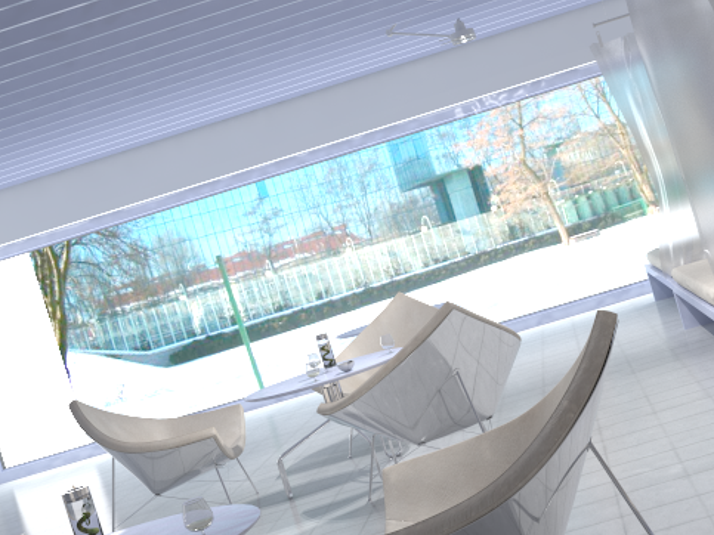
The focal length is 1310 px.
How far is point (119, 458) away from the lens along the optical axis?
6.24 m

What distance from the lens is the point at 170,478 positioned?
20.6 ft

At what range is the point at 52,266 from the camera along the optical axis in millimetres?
13387

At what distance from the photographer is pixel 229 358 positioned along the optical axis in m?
13.2

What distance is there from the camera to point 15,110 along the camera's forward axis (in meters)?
8.19

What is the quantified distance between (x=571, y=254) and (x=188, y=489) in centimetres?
594

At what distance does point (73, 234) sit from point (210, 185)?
1292 millimetres

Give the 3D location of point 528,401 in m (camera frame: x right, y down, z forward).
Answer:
(0.94, 0.73, 7.10)

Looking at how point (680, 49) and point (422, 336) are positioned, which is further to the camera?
point (680, 49)

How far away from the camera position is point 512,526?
2711 millimetres

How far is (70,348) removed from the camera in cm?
1341

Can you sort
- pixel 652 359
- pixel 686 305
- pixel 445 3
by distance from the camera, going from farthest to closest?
pixel 445 3 > pixel 686 305 > pixel 652 359

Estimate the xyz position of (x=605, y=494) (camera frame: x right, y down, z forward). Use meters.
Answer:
(0.86, 0.78, 4.47)

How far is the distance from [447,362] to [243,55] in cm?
400

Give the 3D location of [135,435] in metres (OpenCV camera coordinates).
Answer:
(-1.12, 0.85, 6.73)

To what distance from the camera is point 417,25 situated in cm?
956

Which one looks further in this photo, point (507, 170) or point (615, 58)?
point (507, 170)

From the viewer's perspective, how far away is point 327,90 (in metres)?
11.1

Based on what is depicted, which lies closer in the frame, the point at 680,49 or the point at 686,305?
the point at 680,49

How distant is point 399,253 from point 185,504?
10013mm

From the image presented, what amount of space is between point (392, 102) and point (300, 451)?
13.3 feet

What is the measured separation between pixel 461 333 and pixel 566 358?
10.9 ft

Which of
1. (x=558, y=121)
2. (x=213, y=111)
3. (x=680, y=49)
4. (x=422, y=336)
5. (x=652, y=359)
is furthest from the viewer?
(x=558, y=121)
